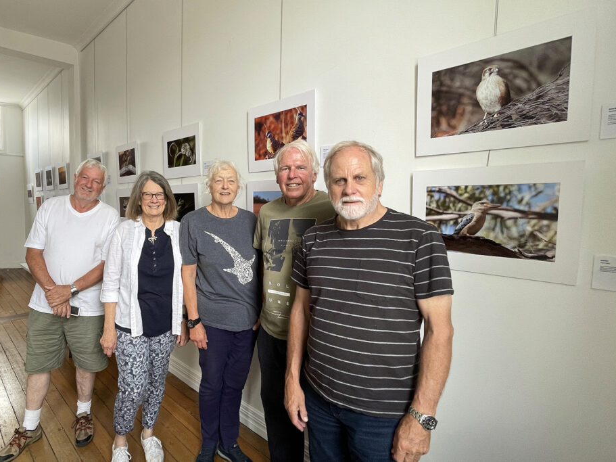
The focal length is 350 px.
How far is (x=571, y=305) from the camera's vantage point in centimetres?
134

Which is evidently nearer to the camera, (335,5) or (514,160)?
(514,160)

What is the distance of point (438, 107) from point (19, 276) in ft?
30.9

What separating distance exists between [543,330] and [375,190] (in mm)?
856

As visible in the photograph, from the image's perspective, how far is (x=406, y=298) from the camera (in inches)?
47.2

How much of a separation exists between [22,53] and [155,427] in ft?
17.5

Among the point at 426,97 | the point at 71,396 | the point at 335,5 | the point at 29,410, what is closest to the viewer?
the point at 426,97

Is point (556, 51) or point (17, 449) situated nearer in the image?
point (556, 51)

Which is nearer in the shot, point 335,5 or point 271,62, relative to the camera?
point 335,5

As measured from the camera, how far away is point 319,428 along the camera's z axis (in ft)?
4.61

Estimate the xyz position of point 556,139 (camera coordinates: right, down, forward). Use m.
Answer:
(0.91, -0.33, 1.32)

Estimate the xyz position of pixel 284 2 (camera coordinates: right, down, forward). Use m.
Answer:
(-0.16, -1.50, 2.30)

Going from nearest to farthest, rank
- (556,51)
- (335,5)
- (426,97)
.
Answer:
1. (556,51)
2. (426,97)
3. (335,5)

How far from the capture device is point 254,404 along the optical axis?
8.69ft

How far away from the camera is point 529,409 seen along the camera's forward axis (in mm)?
1438

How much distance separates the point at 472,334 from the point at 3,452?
9.70ft

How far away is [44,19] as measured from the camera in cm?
442

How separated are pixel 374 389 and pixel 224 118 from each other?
2332 millimetres

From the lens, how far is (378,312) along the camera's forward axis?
1219 millimetres

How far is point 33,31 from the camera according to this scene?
4.73 meters

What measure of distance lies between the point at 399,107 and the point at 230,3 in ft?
6.00

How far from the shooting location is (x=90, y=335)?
242cm

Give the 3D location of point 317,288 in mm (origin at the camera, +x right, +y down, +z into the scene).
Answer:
(35, 222, 1362)
